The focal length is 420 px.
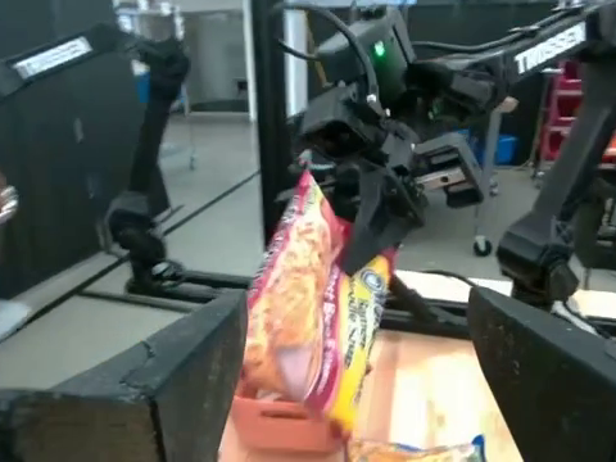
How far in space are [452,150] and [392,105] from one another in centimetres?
9.9

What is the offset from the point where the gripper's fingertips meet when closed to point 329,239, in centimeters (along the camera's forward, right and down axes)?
(18.4, 0.2, -1.3)

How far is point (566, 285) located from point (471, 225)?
9.001 feet

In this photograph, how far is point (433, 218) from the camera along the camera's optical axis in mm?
3262

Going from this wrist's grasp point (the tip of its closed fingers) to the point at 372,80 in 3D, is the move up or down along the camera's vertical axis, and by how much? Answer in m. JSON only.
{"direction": "up", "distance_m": 0.142}

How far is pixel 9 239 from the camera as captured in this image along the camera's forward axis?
2188 mm

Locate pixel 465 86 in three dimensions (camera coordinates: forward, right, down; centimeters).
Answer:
(37.2, 14.3, -13.1)

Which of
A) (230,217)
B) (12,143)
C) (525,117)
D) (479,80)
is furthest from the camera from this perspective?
(525,117)

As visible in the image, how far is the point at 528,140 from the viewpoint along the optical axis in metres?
3.930

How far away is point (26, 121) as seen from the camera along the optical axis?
218.9cm

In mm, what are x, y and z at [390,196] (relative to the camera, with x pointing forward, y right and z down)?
(314, 63, -26)

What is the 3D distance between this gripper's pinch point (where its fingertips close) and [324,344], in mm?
159

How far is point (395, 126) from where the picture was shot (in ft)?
1.169

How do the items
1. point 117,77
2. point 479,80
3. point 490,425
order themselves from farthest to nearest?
point 117,77
point 490,425
point 479,80

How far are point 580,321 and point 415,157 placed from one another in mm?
422

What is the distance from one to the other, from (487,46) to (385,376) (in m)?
0.397

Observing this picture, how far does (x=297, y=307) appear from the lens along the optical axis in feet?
0.829

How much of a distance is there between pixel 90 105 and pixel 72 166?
401mm

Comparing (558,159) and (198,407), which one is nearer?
(198,407)

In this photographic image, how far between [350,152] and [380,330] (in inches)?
13.66

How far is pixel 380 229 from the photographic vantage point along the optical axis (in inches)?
12.51

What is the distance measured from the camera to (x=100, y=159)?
107.26 inches

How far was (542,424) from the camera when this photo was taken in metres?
0.076

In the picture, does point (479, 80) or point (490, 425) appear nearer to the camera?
point (479, 80)

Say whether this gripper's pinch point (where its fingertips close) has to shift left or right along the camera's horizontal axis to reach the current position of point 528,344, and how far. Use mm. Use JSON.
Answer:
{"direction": "right", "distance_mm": 30}

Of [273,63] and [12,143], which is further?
[12,143]

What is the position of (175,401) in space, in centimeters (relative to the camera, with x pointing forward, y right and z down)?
(6.6, -2.1, 2.7)
